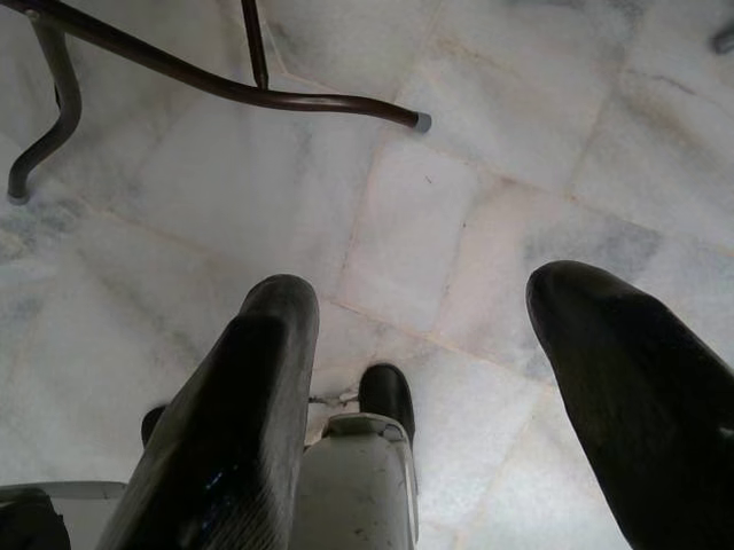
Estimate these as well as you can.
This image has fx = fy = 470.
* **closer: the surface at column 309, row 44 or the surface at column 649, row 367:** the surface at column 649, row 367
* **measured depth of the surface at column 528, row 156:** 64.5cm
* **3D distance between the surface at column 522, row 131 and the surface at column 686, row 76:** 23.8cm
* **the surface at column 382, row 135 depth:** 66.1cm
